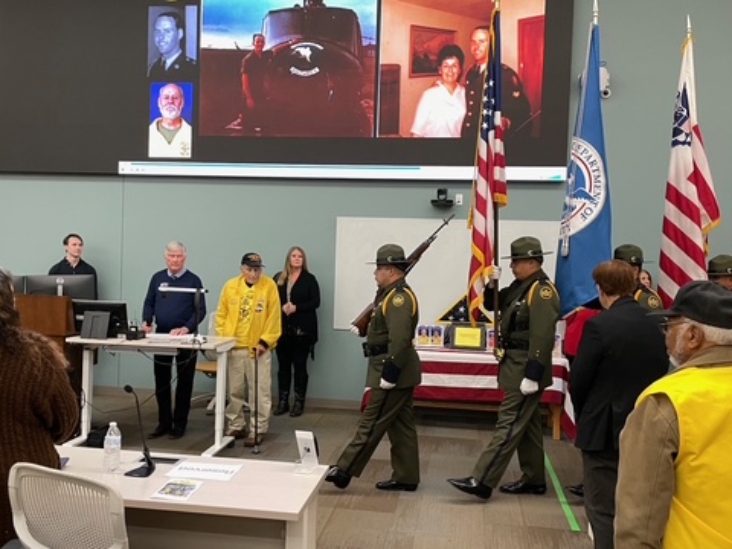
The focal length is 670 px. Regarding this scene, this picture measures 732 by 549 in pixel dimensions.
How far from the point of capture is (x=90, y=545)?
2.01m

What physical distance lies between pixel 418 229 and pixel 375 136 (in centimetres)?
105

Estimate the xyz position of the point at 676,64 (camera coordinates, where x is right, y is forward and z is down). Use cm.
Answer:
(304, 658, -205)

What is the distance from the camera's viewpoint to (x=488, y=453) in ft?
13.7

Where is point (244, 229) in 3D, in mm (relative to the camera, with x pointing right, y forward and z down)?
(-1305, 7135, -484)

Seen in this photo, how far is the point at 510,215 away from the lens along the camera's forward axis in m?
6.78

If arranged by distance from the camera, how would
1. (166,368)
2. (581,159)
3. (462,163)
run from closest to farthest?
(581,159)
(166,368)
(462,163)

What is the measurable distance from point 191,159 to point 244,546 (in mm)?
5439

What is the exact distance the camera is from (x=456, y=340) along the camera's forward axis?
20.6 feet

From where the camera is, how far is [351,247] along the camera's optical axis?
6.98 metres

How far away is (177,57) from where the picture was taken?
708cm

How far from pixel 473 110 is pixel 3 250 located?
216 inches

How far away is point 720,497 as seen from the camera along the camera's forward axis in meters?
1.55

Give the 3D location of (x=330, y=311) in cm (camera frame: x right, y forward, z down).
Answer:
(-38, 701, 39)

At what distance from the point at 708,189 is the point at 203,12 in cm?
522

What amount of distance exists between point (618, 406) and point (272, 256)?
478 centimetres

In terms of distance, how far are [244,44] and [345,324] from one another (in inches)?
123

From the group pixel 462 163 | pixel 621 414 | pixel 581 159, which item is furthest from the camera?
pixel 462 163

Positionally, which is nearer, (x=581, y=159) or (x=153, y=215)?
(x=581, y=159)

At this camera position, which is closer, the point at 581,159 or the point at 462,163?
the point at 581,159

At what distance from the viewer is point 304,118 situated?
6929 millimetres

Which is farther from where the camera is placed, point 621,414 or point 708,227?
point 708,227

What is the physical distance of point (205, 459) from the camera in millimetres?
2696
